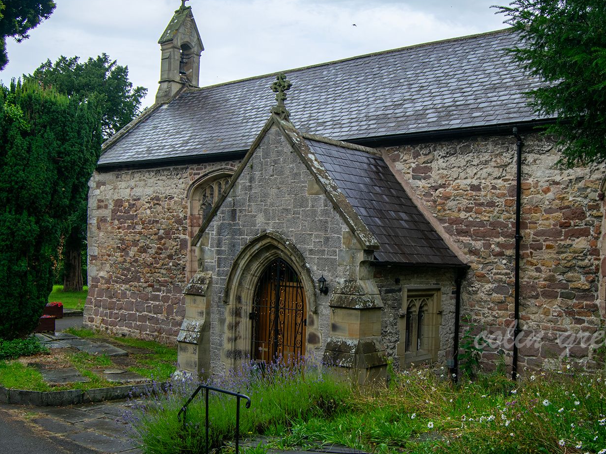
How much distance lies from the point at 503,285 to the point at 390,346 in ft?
9.12

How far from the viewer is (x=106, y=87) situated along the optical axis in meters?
44.4

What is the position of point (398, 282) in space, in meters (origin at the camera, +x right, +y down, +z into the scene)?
(1.60, 0.93, 10.75)

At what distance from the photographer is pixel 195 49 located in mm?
22374

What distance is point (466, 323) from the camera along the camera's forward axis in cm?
1219

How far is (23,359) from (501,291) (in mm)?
10641

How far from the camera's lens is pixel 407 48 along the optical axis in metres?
16.8

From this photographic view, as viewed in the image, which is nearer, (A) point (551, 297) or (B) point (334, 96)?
(A) point (551, 297)

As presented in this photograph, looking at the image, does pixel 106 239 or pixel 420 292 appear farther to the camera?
pixel 106 239

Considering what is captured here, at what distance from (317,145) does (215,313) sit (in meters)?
3.64

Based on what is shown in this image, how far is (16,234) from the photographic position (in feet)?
51.0

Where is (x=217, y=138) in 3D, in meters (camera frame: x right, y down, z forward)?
(-2.30, -2.40, 17.72)

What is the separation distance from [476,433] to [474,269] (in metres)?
5.68

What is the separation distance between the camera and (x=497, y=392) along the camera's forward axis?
1076 centimetres

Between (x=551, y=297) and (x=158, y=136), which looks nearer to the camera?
(x=551, y=297)

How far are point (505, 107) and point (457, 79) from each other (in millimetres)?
2213

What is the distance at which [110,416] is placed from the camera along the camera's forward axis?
11.0m

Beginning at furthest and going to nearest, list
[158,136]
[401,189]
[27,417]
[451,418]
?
[158,136] > [401,189] > [27,417] > [451,418]

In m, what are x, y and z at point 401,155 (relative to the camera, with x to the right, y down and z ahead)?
(2.05, -1.50, 13.46)

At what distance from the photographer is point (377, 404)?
840 cm

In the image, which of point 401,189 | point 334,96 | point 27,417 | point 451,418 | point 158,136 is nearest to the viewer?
point 451,418

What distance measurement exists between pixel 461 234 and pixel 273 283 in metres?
3.79

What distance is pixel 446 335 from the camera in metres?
12.0
